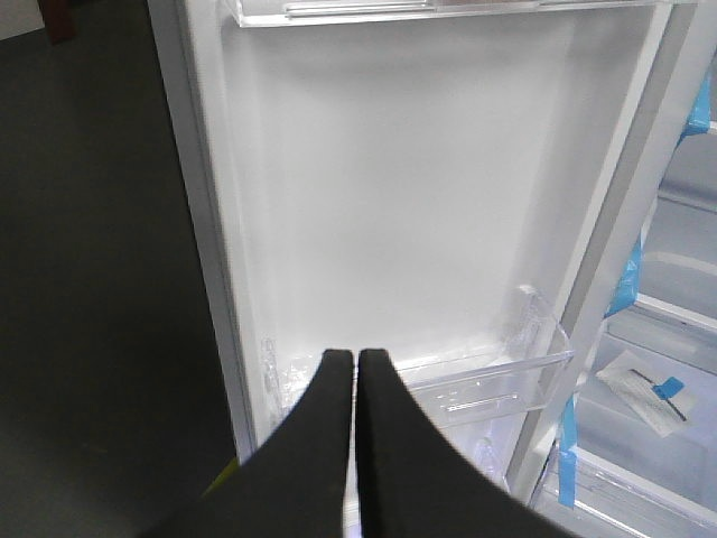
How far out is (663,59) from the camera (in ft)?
1.356

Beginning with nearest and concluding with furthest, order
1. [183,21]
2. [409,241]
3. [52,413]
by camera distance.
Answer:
[183,21] → [409,241] → [52,413]

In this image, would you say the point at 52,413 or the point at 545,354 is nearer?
the point at 545,354

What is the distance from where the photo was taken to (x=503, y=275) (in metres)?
0.535

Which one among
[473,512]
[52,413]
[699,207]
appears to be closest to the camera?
[473,512]

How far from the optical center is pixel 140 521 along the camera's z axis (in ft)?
3.810

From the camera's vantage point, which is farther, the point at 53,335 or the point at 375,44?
the point at 53,335

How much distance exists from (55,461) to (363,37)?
4.250 feet

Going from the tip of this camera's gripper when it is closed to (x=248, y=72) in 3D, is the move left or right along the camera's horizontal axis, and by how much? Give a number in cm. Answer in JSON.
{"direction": "left", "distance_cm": 6.5}

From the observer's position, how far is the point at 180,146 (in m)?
0.363

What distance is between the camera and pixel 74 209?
2.098 meters

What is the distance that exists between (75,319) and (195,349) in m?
0.389

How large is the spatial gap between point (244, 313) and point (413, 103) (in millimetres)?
198

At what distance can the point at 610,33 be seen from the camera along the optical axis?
0.387 m

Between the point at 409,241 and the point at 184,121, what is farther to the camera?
the point at 409,241

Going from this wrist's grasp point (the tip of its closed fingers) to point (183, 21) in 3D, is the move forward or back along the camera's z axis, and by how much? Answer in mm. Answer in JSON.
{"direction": "forward", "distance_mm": 179}

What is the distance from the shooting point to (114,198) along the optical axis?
84.28 inches

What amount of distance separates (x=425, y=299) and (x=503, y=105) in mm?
192

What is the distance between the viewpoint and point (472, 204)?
0.468 m

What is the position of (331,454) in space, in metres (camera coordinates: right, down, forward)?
(-0.003, 0.028, 0.077)

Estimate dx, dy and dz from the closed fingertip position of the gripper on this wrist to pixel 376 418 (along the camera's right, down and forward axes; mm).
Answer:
(3, -3, -32)

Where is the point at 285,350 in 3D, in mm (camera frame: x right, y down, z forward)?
(-63, 91, 499)

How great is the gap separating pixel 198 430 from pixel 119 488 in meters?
0.199

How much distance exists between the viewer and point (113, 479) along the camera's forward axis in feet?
4.057

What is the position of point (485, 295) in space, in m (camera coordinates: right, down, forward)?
(0.127, 0.045, 0.546)

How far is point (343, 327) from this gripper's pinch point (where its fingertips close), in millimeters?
392

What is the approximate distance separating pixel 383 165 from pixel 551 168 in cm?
14.9
